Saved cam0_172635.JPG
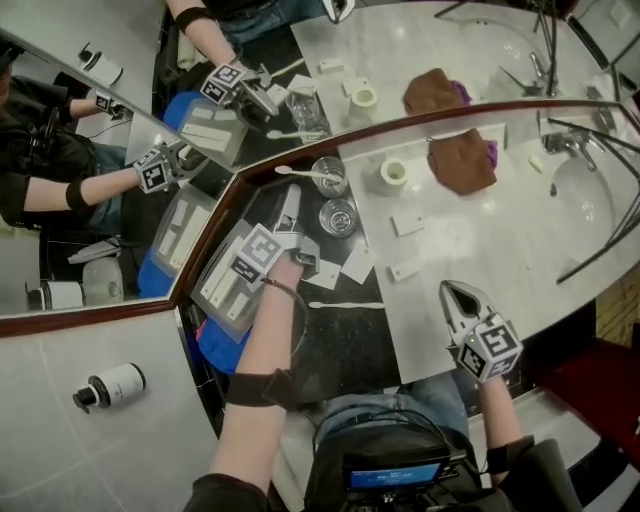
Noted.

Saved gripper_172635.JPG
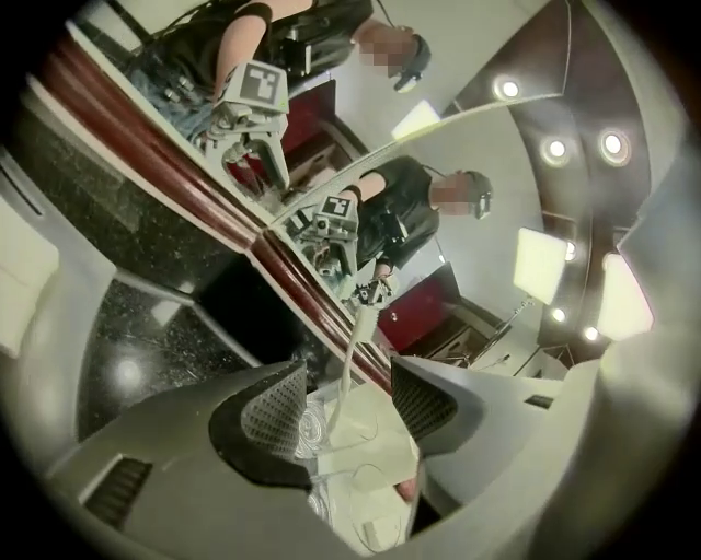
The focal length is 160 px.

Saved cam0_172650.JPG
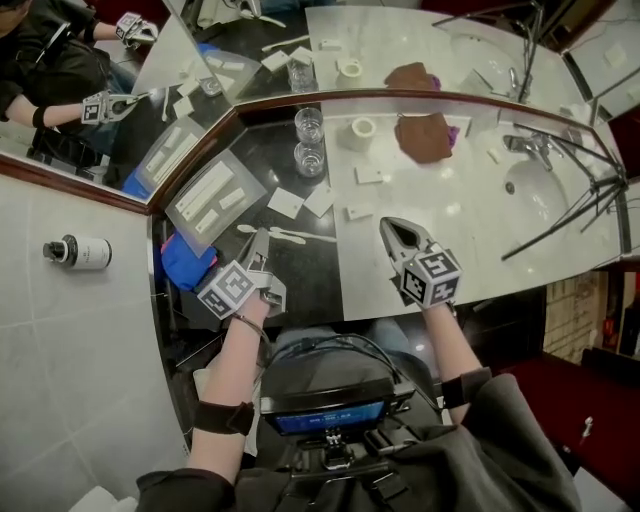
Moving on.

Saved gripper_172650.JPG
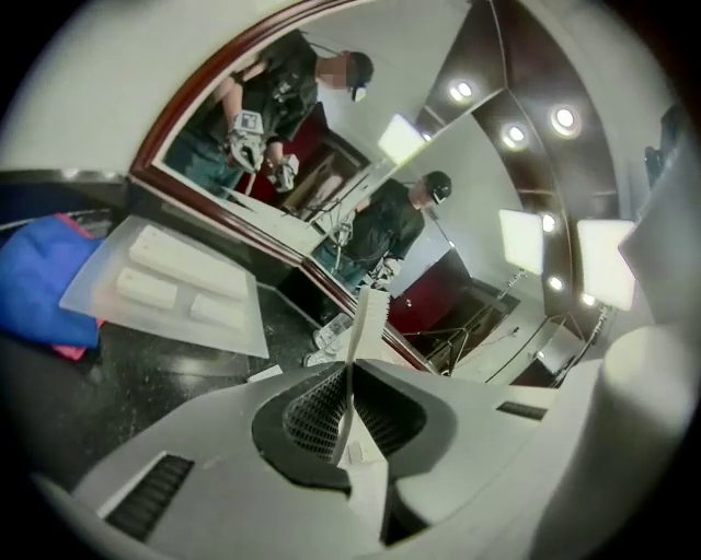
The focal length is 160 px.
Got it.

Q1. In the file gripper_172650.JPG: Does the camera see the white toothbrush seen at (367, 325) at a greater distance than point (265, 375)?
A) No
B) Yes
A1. A

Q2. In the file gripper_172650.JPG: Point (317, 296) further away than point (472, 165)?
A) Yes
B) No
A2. B

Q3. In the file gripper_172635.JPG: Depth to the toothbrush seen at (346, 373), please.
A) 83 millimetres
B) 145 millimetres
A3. B

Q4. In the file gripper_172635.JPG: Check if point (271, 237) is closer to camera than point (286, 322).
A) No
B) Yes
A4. B

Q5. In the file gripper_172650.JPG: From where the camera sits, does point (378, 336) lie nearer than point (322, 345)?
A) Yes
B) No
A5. A

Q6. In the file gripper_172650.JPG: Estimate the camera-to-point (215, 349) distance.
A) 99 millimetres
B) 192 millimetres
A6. B

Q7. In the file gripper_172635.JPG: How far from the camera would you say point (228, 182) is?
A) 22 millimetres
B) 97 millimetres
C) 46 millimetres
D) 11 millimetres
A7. B

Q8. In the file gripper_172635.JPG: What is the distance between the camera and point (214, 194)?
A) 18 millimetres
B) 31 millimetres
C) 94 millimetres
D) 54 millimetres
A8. C

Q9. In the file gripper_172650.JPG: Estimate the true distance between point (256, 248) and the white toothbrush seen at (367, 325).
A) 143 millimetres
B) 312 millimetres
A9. B

